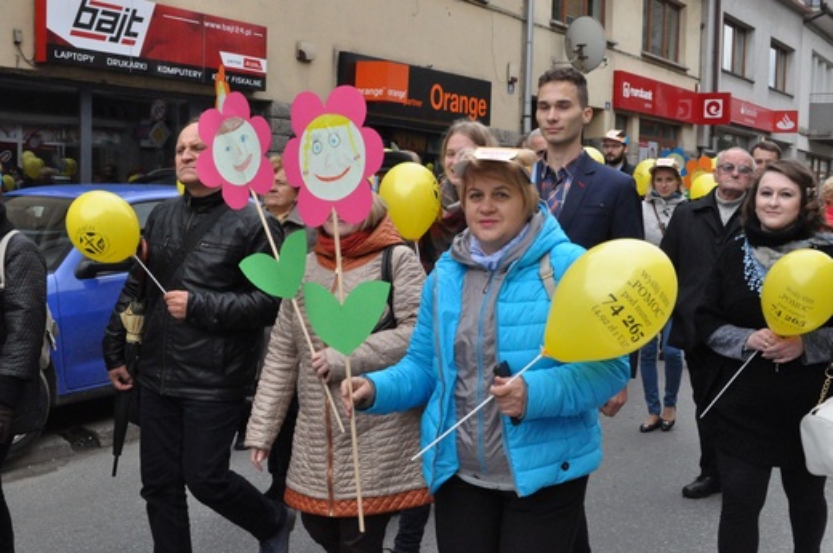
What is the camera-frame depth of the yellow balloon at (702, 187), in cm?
765.6
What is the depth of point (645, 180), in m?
9.594
